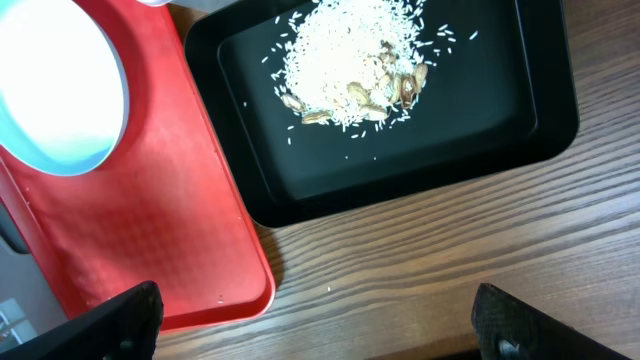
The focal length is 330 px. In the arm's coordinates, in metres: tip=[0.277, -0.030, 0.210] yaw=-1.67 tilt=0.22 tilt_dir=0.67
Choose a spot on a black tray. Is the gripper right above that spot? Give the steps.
Black tray: at (492, 124)
Going straight down, the gripper lands at: (354, 155)
Error right in the picture ~ 0.116 m
Error up in the picture ~ 0.031 m
Picture right, in the arm's axes = (cos(yaw), sin(yaw)) = (cos(-1.67), sin(-1.67)) = (-0.099, -0.995)
Picture up, in the arm's axes = (-sin(yaw), cos(yaw)) = (0.995, -0.099)
Move = error right * picture right + error up * picture up = 0.116 * (-0.099, -0.995) + 0.031 * (0.995, -0.099) = (0.019, -0.118) m
Goal = tip + move = (0.277, -0.030) + (0.019, -0.118) = (0.296, -0.148) m
Distance to move = sqrt(0.019**2 + (-0.118)**2) = 0.120 m
Lined up (within 0.02 m)? 0.120 >= 0.02, so no
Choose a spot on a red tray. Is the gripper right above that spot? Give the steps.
Red tray: at (138, 221)
Going straight down, the gripper lands at: (354, 155)
Error right in the picture ~ -0.244 m
Error up in the picture ~ -0.087 m
Picture right, in the arm's axes = (cos(yaw), sin(yaw)) = (cos(-1.67), sin(-1.67)) = (-0.099, -0.995)
Picture up, in the arm's axes = (-sin(yaw), cos(yaw)) = (0.995, -0.099)
Move = error right * picture right + error up * picture up = -0.244 * (-0.099, -0.995) + (-0.087) * (0.995, -0.099) = (-0.062, 0.251) m
Goal = tip + move = (0.277, -0.030) + (-0.062, 0.251) = (0.215, 0.221) m
Distance to move = sqrt((-0.062)**2 + 0.251**2) = 0.259 m
Lined up (within 0.02 m)? 0.259 >= 0.02, so no
